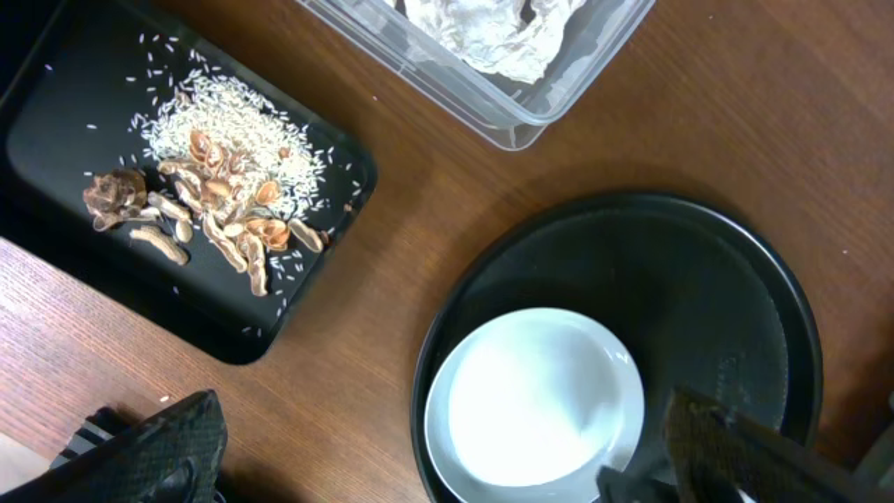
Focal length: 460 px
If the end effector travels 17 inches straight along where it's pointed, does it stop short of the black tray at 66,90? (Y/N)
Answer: N
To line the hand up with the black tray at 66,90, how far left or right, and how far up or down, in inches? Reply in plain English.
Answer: The end effector points straight at the black tray at 66,90 after shifting 11.0 inches left and 1.4 inches up.
